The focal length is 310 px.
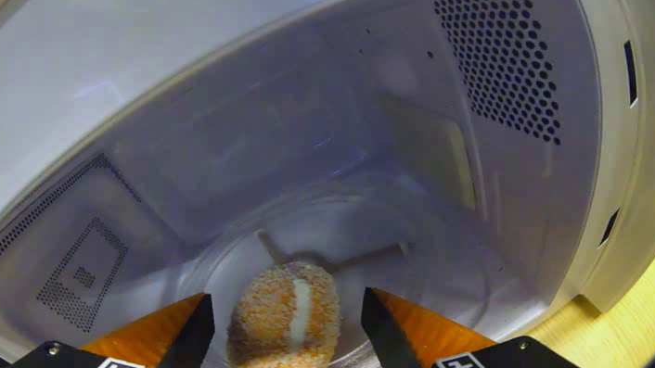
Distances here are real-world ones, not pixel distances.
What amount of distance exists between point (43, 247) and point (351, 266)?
0.764ft

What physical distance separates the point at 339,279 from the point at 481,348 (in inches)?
5.06

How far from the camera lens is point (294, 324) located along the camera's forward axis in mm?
133

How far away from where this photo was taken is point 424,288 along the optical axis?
0.17 meters

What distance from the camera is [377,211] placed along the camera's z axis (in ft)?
0.80

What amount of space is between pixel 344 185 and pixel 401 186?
0.06 metres

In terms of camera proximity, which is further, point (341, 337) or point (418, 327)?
point (341, 337)

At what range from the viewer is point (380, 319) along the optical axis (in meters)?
0.12

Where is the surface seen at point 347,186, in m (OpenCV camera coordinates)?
(0.020, 0.003, 0.287)

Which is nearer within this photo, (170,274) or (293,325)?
(293,325)

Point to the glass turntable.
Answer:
[393, 242]

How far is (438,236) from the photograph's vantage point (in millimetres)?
195

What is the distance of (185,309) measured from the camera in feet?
0.38

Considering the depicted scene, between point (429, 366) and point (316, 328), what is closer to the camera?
point (429, 366)

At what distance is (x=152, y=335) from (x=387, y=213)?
0.630 feet

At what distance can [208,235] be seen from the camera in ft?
0.99

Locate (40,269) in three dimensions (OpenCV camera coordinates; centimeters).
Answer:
(-19.4, 7.2, 12.4)

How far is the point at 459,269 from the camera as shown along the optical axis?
0.17m
